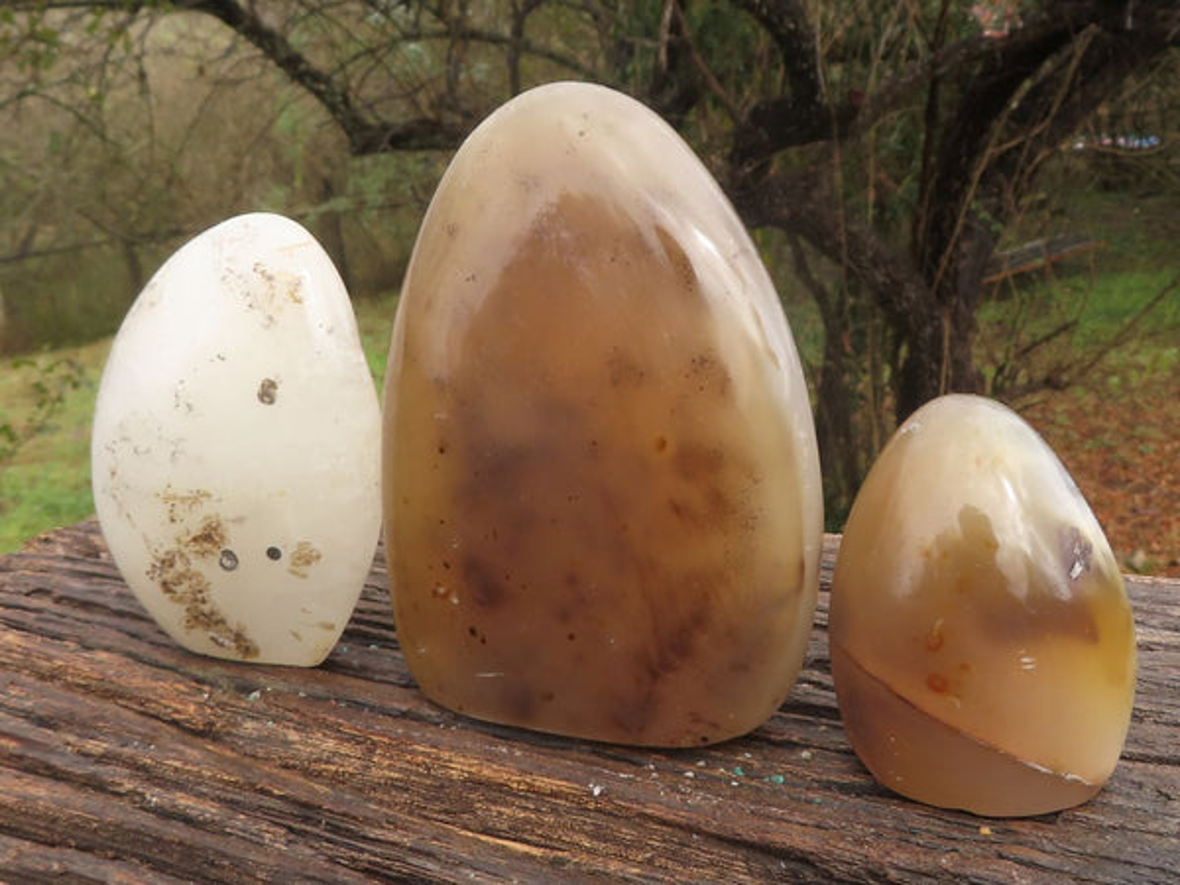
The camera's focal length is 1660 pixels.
How far into the scene is the point at <604, 486>, counting from the camera? Answer: 376 mm, roughly.
Let me know the depth of the point at <1055, 679>. Answer: Close to 354 mm.
Between the white agate free form located at <242, 447> and the small agate free form located at <980, 620>, which is at greater depth? Answer: The white agate free form.
From the camera, how far is the large brown agate free form located at <596, 437>? Answer: Roughly 375 mm from the viewpoint.
how far between the small agate free form located at <980, 620> and the large brown agate free form located at <596, 437> Answer: roughly 93 mm
Give me the depth of the point at <589, 443>. Answer: 376 mm from the camera.
What's the distance from my viewpoint to the point at <887, 718>? Answer: Its depth is about 367 mm.
